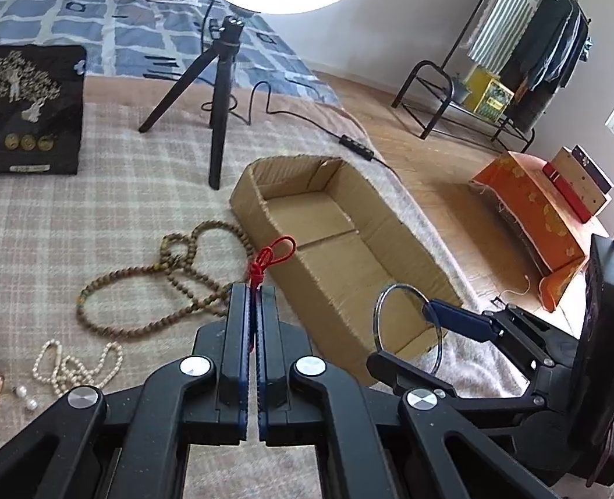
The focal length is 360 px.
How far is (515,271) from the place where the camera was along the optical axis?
143.6 cm

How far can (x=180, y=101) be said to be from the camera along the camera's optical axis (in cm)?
50.8

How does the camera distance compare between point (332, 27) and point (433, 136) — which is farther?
point (433, 136)

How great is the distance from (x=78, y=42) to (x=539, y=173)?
80.71 inches

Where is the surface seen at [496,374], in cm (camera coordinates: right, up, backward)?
(27.7, -18.5, -44.3)

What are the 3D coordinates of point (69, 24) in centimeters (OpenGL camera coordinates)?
(-51.4, 49.3, -54.7)

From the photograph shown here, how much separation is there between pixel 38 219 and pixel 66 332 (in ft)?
0.411

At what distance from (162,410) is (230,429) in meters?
0.016

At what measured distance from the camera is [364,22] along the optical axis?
1.744 meters

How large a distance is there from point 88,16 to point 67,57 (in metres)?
0.604

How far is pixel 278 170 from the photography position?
0.420 m

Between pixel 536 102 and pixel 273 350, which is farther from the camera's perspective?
pixel 536 102

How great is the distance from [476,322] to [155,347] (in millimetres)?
247

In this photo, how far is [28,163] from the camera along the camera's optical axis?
11.14 inches

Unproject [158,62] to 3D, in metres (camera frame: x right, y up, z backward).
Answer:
(-0.287, 0.370, -0.597)

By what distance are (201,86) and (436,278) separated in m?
0.490

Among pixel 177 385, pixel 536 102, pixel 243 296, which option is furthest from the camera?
pixel 536 102

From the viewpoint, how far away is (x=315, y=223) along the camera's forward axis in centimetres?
45.3

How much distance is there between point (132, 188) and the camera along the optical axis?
0.362 metres

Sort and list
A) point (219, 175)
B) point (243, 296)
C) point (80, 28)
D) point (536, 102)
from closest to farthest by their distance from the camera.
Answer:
point (243, 296)
point (219, 175)
point (80, 28)
point (536, 102)

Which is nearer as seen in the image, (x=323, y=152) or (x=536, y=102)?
(x=323, y=152)

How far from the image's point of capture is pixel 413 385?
0.590 ft

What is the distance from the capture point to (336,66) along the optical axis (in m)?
1.932
